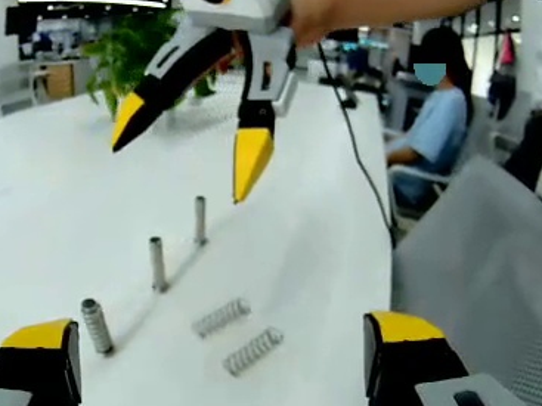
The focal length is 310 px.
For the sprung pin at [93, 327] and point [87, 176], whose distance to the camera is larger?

point [87, 176]

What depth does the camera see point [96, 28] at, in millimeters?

about 4603 millimeters

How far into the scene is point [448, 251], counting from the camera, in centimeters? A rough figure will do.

about 29 centimeters

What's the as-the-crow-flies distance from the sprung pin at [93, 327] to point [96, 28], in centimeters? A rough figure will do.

about 638 centimeters

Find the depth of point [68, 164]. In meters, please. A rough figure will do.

about 0.50 meters

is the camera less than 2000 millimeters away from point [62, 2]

no

